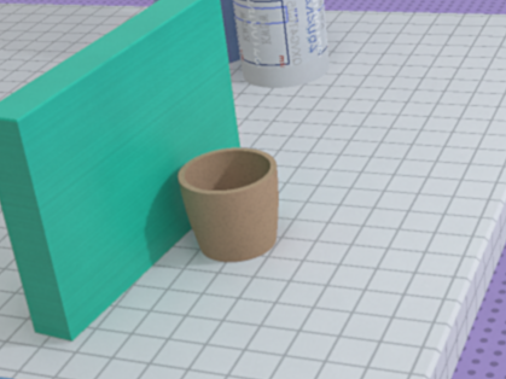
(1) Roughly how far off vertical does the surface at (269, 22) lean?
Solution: ~0 deg
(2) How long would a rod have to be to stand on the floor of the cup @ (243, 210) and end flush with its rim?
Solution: ~4.1 cm
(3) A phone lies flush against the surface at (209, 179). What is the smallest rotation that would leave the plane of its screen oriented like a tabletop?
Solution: ~86 deg
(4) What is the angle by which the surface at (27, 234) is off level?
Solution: ~90 deg
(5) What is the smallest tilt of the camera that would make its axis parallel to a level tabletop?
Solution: ~28 deg
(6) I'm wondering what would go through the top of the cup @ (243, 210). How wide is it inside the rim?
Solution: ~4.5 cm
